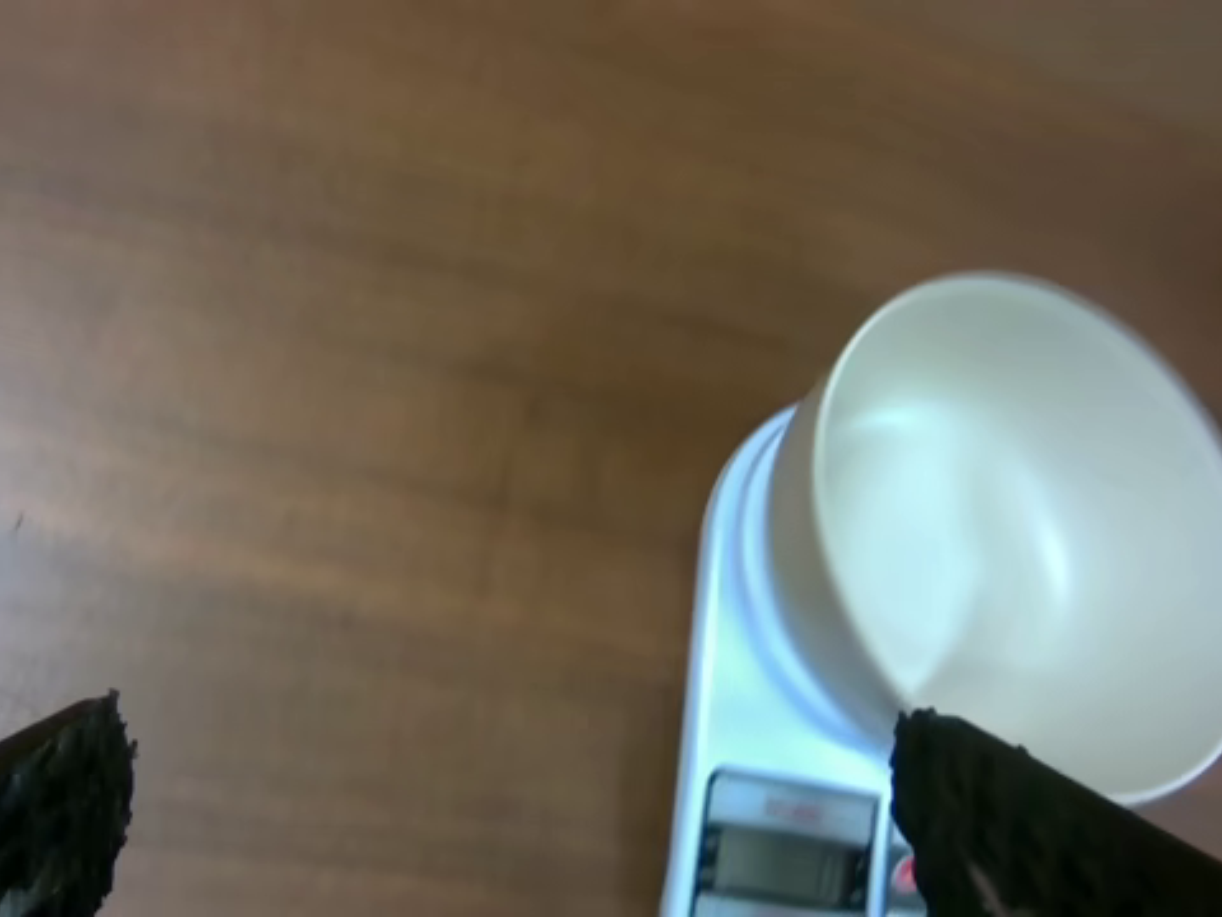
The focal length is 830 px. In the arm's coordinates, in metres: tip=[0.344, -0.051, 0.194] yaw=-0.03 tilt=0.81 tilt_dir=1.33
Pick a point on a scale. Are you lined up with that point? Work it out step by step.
Scale: at (787, 841)
Going straight down, the gripper lands at: (397, 745)
Error right in the image ~ 0.137 m
Error up in the image ~ -0.031 m
Image right, in the arm's axes = (cos(yaw), sin(yaw)) = (cos(-0.03), sin(-0.03)) = (1.000, -0.030)
Image up, in the arm's axes = (-sin(yaw), cos(yaw)) = (0.030, 1.000)
Move = error right * image right + error up * image up = 0.137 * (1.000, -0.030) + (-0.031) * (0.030, 1.000) = (0.136, -0.035) m
New position = tip + move = (0.344, -0.051) + (0.136, -0.035) = (0.480, -0.086) m
Distance to move = sqrt(0.136**2 + (-0.035)**2) = 0.140 m
Lined up (within 0.02 m)? 0.140 >= 0.02, so no
